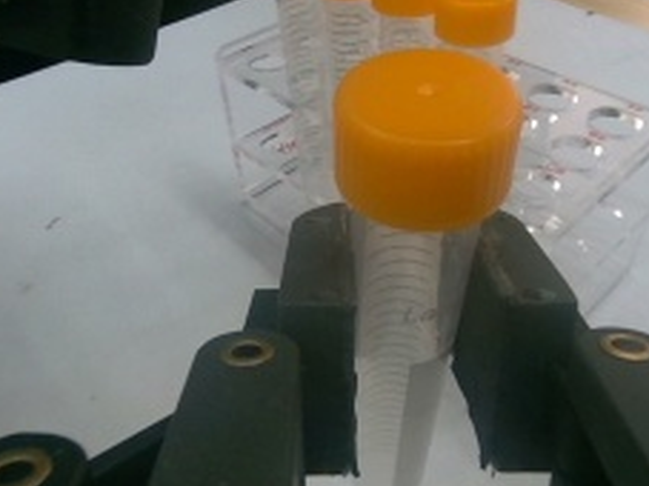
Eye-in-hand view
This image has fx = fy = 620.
How far away from the viewer does the tube at pixel (424, 135) sit?
=> 55 mm
How far away from the viewer does the point at (510, 27) sit?
=> 156 mm
How far away from the viewer does the point at (293, 215) sit?
=> 284 mm
How far away from the viewer does the point at (52, 138) sit?
=> 347 mm
How far away from the viewer does the point at (621, 461) sit?
=> 58 mm
